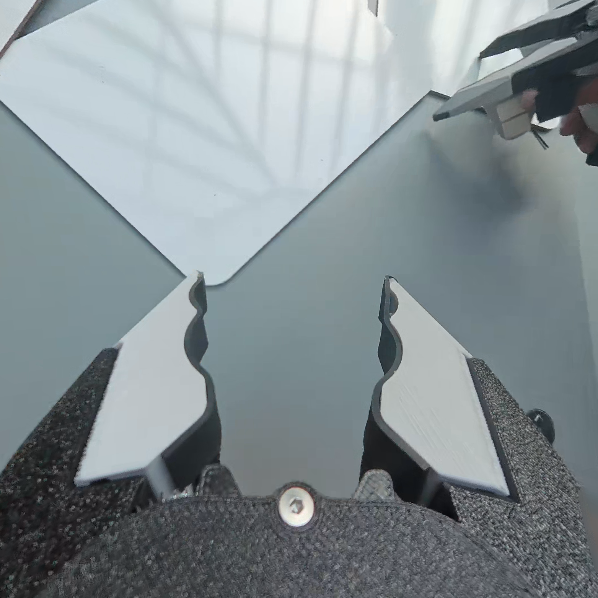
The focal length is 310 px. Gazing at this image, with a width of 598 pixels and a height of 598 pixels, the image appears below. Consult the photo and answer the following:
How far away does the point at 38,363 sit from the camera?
191 mm

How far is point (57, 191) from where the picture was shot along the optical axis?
0.217 meters

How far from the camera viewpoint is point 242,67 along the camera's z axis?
278 millimetres

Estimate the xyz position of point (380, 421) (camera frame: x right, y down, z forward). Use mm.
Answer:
(19, 28, 70)

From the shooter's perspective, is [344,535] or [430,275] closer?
[344,535]

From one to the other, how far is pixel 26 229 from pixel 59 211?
0.023 metres

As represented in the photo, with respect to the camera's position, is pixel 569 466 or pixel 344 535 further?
pixel 569 466

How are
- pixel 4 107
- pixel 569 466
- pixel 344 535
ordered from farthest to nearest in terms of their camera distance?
pixel 569 466, pixel 4 107, pixel 344 535

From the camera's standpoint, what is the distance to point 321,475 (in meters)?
0.219

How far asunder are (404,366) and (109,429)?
2.92 inches

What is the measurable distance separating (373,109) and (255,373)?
0.892 ft

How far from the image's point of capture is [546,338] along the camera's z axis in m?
0.297

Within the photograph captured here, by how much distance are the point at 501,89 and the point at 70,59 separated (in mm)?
342

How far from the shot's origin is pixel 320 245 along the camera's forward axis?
0.260 metres

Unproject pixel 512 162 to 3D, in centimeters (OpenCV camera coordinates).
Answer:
(22.9, -14.5, 33.8)

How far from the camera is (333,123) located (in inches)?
11.41

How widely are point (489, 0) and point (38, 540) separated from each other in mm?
589

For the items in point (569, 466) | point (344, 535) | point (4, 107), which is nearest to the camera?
point (344, 535)

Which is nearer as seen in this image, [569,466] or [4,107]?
[4,107]

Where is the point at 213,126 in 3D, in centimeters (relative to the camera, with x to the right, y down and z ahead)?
(-7.0, -14.1, 25.8)

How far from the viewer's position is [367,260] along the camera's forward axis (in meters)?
0.268

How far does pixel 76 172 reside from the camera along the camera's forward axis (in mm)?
223
